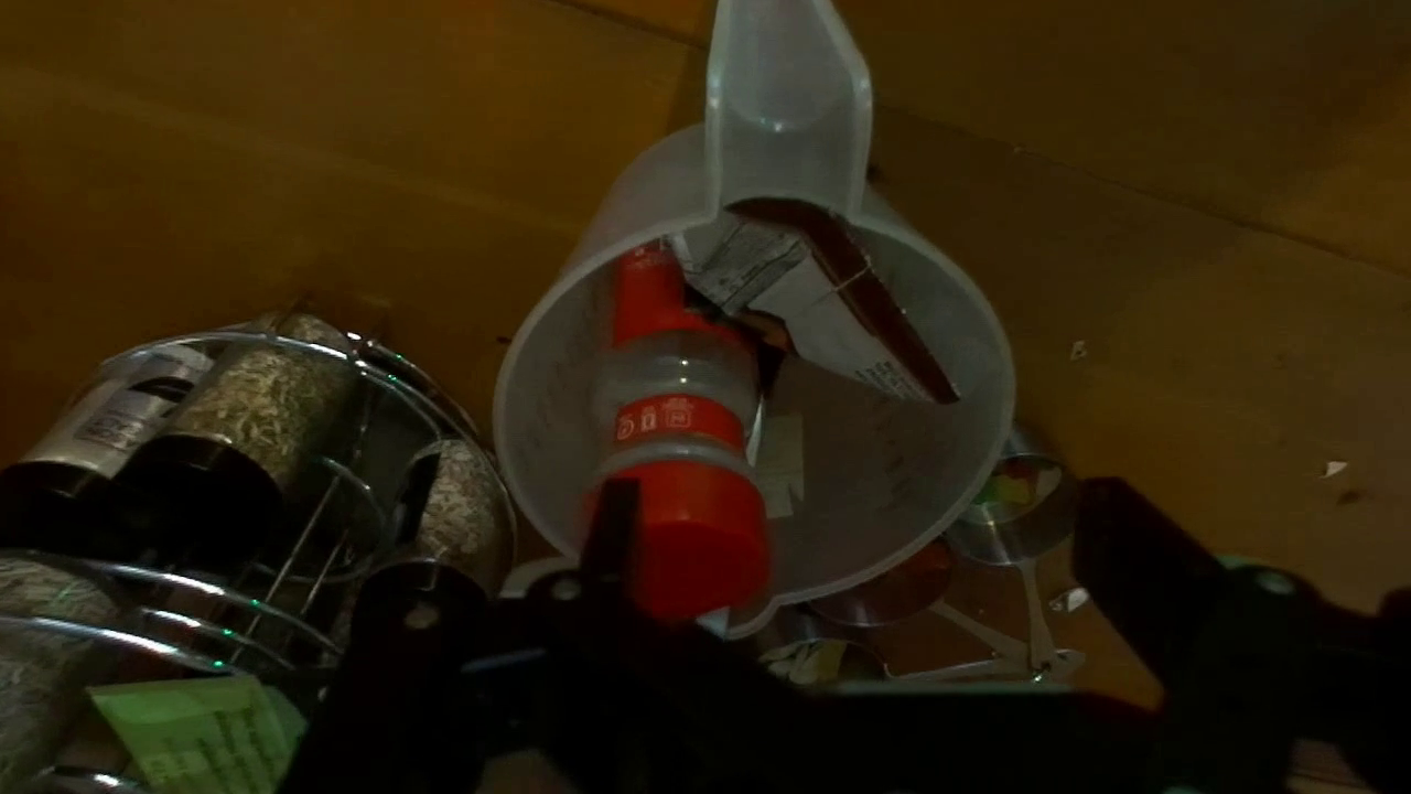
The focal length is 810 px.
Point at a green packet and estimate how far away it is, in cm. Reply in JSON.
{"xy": [217, 712], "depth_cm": 19.6}
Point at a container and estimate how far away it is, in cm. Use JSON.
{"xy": [898, 455], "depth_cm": 26.3}
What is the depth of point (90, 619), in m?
0.199
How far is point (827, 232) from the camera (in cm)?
22.3
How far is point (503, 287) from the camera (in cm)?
32.3
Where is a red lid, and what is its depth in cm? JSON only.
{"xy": [702, 544], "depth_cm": 20.6}
